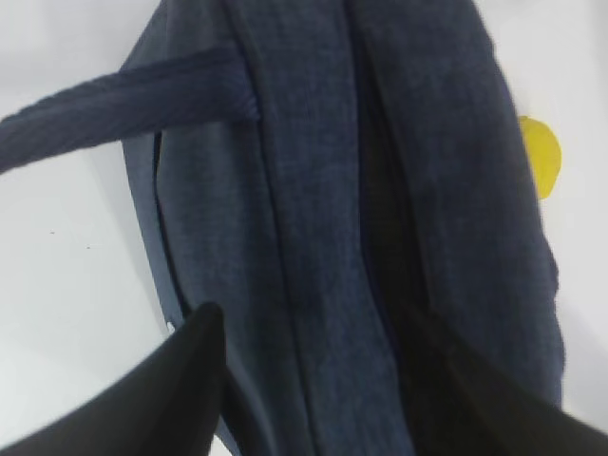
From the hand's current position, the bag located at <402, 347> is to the right.
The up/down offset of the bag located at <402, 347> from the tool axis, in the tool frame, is 0.6 centimeters up.
